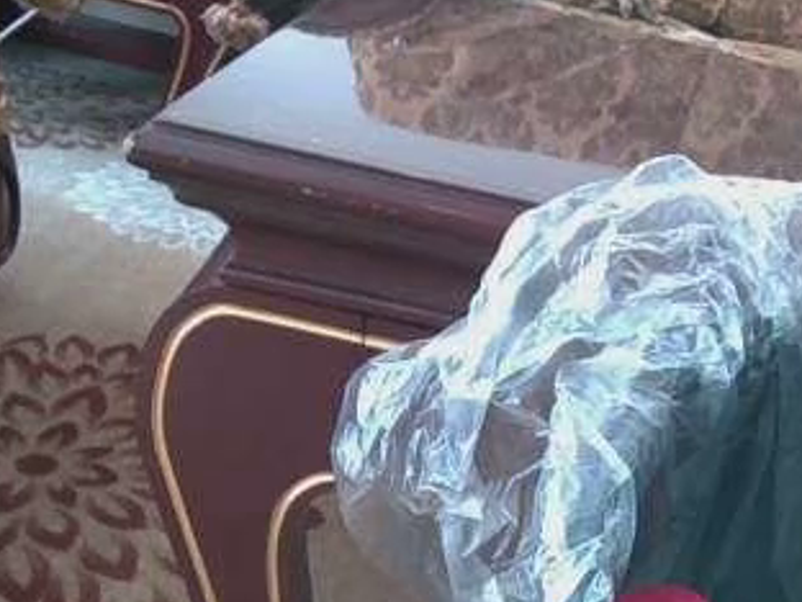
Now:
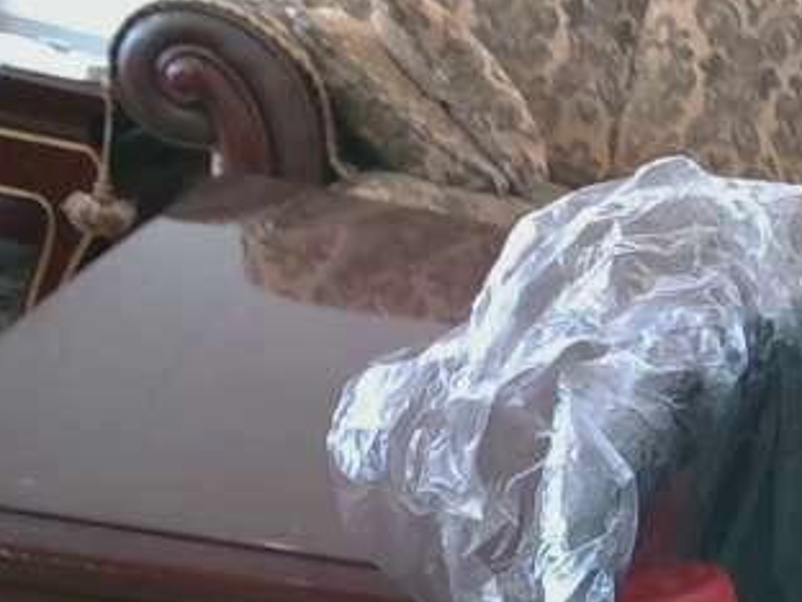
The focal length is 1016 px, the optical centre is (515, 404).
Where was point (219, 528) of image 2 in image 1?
[473, 189]
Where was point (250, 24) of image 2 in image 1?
out of view
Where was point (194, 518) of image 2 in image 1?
[451, 180]
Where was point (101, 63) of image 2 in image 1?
out of view
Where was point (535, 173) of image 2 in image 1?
out of view
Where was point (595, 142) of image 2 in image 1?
out of view
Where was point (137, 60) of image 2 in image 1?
out of view
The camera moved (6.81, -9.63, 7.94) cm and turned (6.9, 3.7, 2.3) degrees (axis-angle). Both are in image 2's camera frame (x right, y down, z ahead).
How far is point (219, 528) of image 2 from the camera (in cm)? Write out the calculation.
In image 1: (473, 189)
Lens distortion: small
Without the rotation = (473, 189) rotated by (-6.9, -3.7, -2.3) degrees = (402, 317)
Disparity in y = 317 - 528 = -211 px
Pixels from centre = 317 - 404 = -87 px
Depth = (focal length × move down - pixels from centre × move ahead) / disparity = (1016 × (-9.63) - (-87) × 7.94) / (-211) = (-9784.08 - (-690.78)) / (-211) = -9093.3 / (-211) = 43.1 cm
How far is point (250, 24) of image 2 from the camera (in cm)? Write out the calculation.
In image 1: out of view, so can't triangulate
Estimated depth ≈ 145.5 cm
